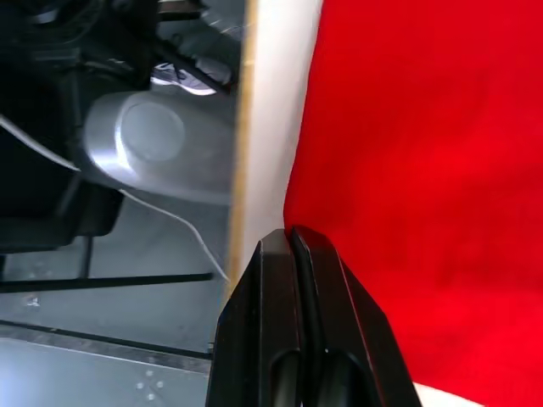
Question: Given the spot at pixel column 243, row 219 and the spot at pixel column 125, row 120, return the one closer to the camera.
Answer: The spot at pixel column 243, row 219

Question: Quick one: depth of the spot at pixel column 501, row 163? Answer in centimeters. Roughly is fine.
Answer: 11 cm

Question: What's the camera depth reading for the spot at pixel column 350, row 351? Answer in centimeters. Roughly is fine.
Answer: 6 cm

